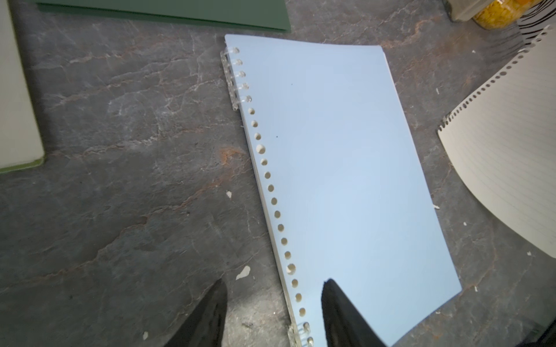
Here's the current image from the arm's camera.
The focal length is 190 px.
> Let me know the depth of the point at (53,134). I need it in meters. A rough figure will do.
0.12 m.
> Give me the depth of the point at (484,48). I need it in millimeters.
333 mm.
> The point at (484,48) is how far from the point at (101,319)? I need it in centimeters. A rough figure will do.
58 cm.
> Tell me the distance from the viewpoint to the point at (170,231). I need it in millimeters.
130 mm.
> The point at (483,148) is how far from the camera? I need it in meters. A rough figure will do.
0.27 m.
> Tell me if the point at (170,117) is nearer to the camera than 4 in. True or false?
False.
